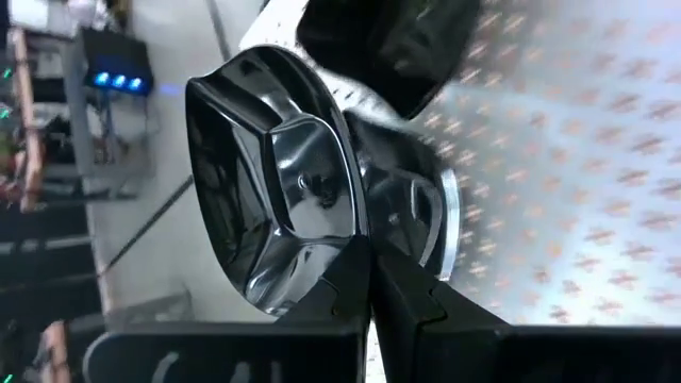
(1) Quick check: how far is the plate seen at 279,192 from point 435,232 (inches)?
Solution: 2.7 inches
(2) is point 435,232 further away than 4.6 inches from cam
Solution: yep
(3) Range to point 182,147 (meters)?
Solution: 2.713 meters
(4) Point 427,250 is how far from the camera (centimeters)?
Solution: 14.6 centimeters
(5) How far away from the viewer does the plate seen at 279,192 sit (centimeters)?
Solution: 14.0 centimeters
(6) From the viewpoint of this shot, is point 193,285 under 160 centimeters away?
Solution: nope
